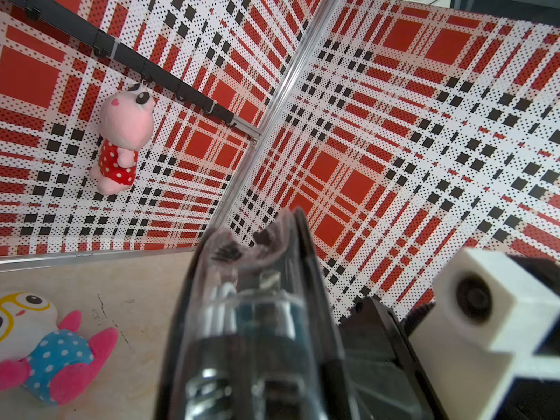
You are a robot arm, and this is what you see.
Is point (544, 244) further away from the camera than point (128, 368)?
Yes.
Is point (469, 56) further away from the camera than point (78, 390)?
Yes.
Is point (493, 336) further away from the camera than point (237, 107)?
No.
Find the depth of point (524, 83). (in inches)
20.6 inches.
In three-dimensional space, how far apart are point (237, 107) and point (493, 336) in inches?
28.5 inches.
